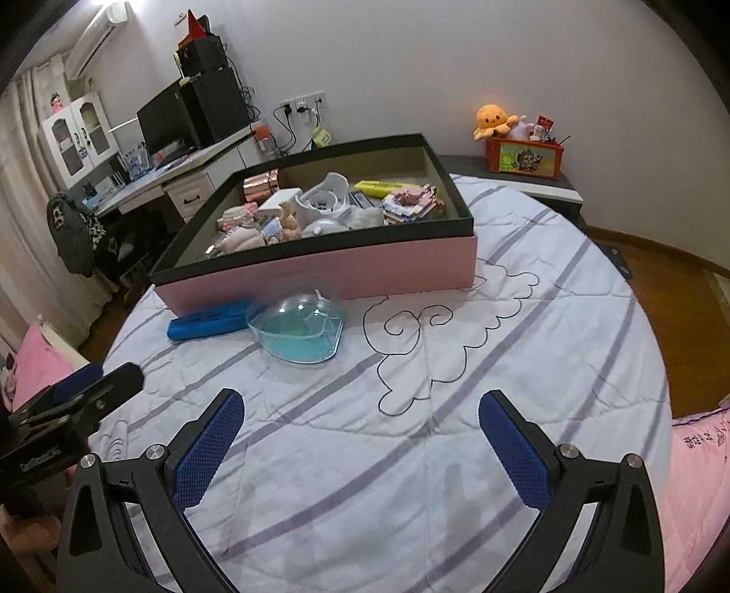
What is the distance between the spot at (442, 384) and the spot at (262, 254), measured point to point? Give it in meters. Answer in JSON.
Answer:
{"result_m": 0.146}
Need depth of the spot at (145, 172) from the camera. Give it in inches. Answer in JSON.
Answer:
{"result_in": 56.4}
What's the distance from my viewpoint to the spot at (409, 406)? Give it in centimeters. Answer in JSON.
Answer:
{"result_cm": 15.2}
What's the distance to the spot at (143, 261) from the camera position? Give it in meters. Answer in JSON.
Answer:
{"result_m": 1.469}
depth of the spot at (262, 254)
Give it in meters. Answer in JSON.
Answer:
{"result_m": 0.186}
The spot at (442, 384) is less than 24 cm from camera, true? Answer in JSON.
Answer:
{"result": true}
